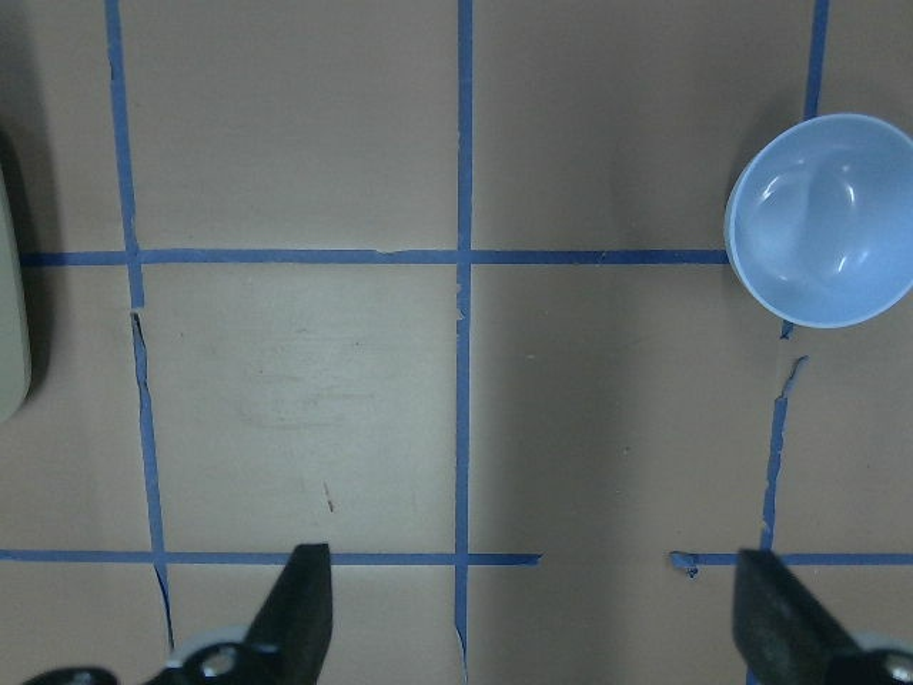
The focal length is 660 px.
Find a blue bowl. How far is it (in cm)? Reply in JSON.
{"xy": [819, 210], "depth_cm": 46.9}
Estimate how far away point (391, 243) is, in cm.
48.2
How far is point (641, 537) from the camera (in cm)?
52.6
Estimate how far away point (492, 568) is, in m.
0.53
